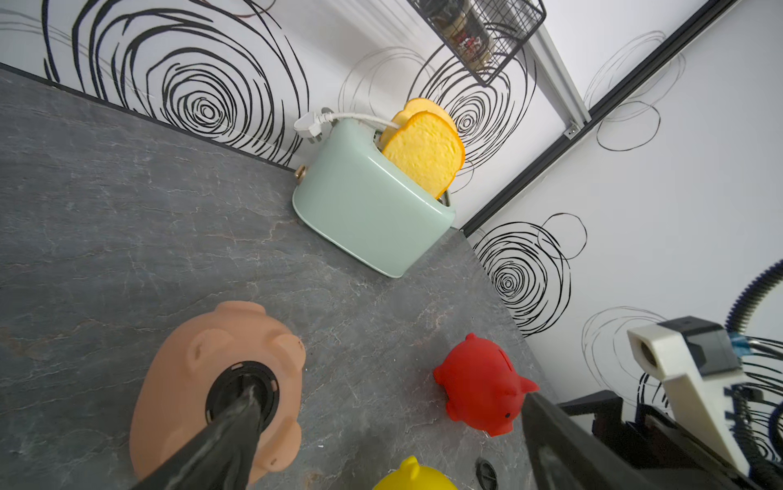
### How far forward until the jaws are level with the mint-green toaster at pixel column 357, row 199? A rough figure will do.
32 cm

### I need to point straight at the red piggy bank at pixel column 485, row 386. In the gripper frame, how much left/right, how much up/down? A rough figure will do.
13 cm to the right / 23 cm down

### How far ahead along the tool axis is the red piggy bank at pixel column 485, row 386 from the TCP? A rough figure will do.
18 cm

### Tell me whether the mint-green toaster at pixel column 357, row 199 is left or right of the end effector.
left

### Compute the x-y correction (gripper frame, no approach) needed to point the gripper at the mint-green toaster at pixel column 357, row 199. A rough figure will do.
4 cm to the left / 3 cm down

